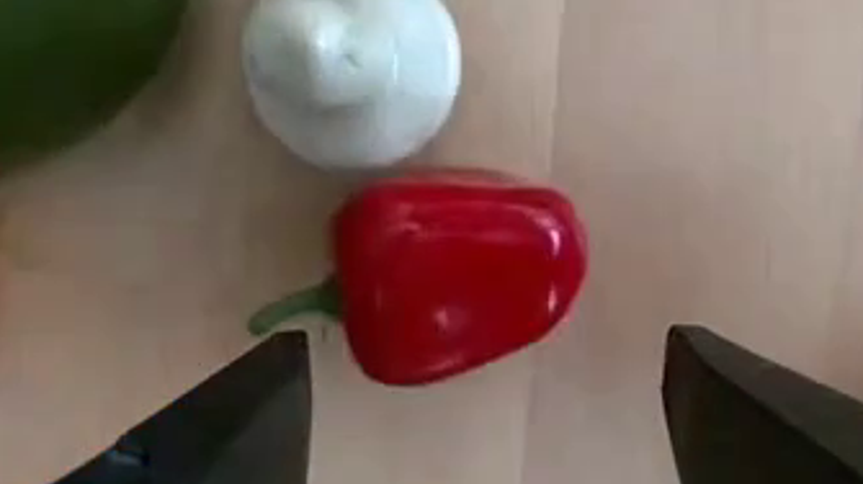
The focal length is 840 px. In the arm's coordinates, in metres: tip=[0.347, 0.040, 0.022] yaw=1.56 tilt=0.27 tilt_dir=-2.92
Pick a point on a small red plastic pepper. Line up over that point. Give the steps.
Small red plastic pepper: at (457, 271)
Going straight down, the gripper lands at: (480, 368)
Offset right in the image ≈ -0.003 m
Offset up in the image ≈ 0.014 m
Image right, in the arm's axes = (cos(yaw), sin(yaw)) = (cos(1.56), sin(1.56)) = (0.011, 1.000)
Image up, in the arm's axes = (-sin(yaw), cos(yaw)) = (-1.000, 0.011)
Move = offset right × image right + offset up × image up = -0.003 × (0.011, 1.000) + 0.014 × (-1.000, 0.011) = (-0.014, -0.003) m
New position = tip + move = (0.347, 0.040) + (-0.014, -0.003) = (0.333, 0.037) m
Distance to move = √((-0.014)² + (-0.003)²) = 0.014 m
Lined up to begin with (within 0.02 m)? 0.014 < 0.02, so yes
